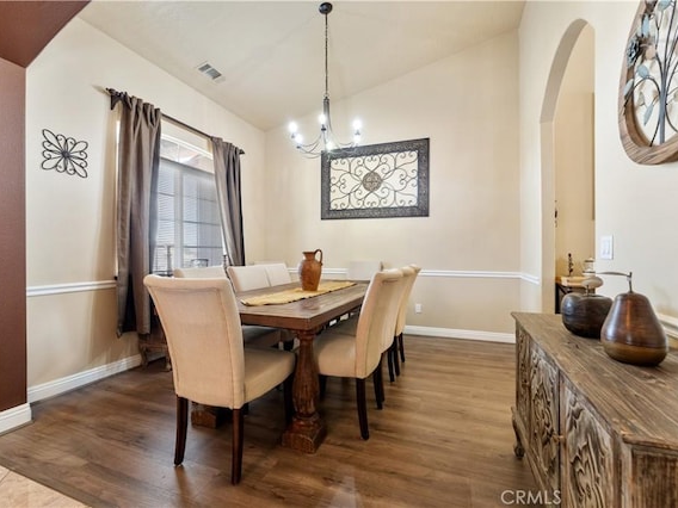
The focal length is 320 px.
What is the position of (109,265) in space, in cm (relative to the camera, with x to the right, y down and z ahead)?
(-200, 10, 277)

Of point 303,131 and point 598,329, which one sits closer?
point 598,329

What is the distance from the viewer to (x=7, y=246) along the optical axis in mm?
1923

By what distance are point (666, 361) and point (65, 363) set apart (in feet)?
11.5

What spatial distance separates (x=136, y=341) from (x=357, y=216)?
2822mm

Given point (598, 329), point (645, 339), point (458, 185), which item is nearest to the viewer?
point (645, 339)

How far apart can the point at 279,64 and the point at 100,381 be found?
11.4 feet

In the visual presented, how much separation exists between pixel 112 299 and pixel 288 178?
2722 millimetres

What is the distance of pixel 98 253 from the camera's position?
2686 millimetres

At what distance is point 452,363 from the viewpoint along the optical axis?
3010mm

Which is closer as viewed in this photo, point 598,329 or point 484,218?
point 598,329

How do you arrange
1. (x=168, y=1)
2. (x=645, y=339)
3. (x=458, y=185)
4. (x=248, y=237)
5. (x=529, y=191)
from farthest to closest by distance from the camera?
(x=248, y=237)
(x=458, y=185)
(x=529, y=191)
(x=168, y=1)
(x=645, y=339)

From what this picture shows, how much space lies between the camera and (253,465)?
1597mm

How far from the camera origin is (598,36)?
5.49 feet

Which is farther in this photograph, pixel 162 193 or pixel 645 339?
pixel 162 193

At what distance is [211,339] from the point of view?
4.80 ft

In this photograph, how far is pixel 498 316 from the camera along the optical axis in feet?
12.1

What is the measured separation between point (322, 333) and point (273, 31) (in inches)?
109

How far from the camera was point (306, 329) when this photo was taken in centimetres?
160

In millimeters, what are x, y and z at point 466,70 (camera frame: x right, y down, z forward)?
(1501, -2167, 3748)

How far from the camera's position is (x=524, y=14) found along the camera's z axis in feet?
10.5

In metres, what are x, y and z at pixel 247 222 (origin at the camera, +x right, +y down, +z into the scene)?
(-1.30, -0.45, 4.51)

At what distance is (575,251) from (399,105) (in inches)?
105
